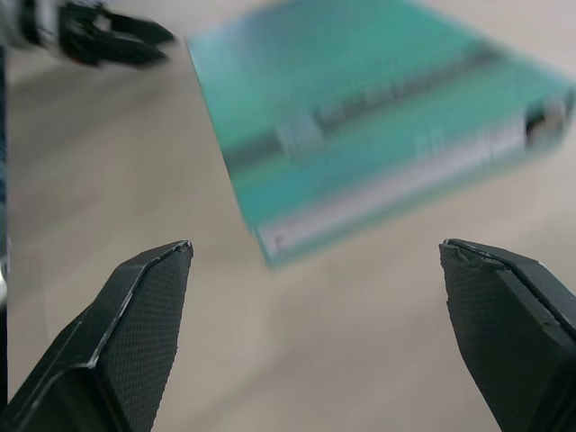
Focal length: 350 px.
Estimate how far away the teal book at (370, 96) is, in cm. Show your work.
Real size ~ 15.9 cm
Edges: (222, 155), (496, 46)
Size in pixels = sqrt((496 - 222)**2 + (155 - 46)**2) = 295 px
Distance = focal length * real size / size in pixels = 350 * 15.9 / 295 = 18.9 cm
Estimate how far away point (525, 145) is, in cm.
16.6
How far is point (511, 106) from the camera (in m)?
0.16
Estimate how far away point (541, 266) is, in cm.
7.1
